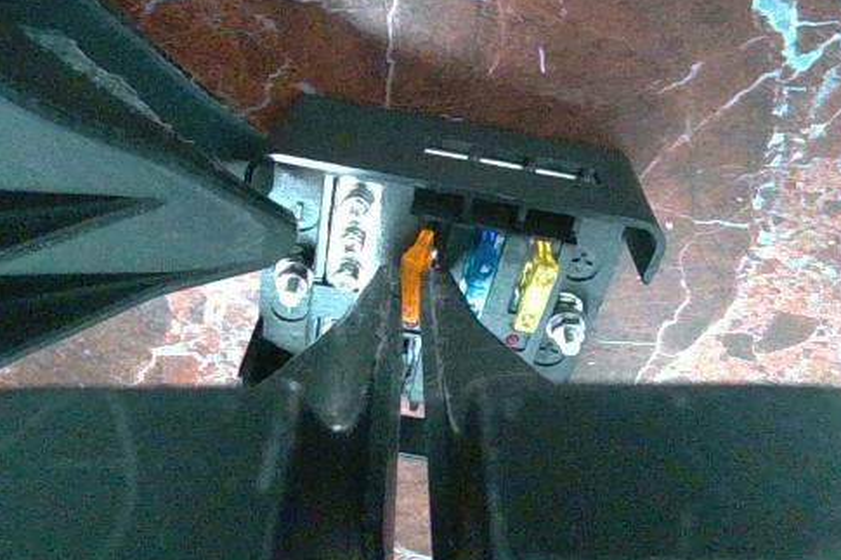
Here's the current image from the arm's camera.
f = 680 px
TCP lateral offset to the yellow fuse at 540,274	Right: 32 millimetres.
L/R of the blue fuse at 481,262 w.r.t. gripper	Right.
